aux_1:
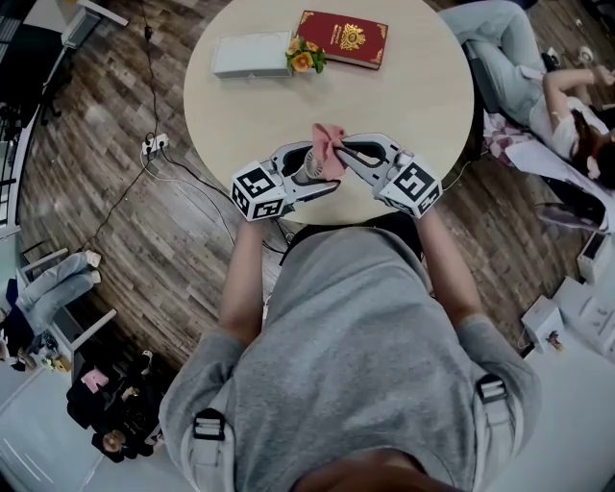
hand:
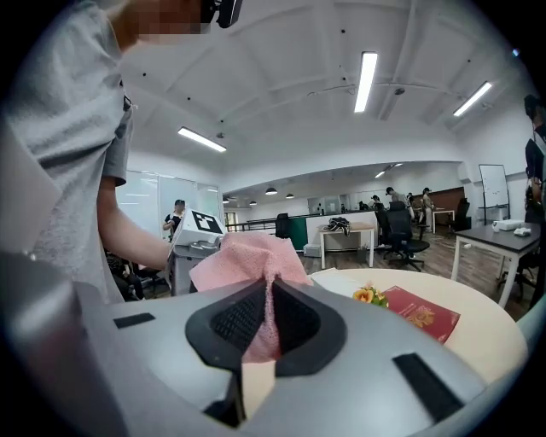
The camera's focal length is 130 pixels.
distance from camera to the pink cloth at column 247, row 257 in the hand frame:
0.4 ft
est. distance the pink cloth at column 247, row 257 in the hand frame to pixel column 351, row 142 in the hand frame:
12.9 ft
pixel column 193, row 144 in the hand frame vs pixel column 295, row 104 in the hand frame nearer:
pixel column 295, row 104 in the hand frame
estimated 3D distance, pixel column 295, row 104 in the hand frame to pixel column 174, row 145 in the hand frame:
11.2 ft
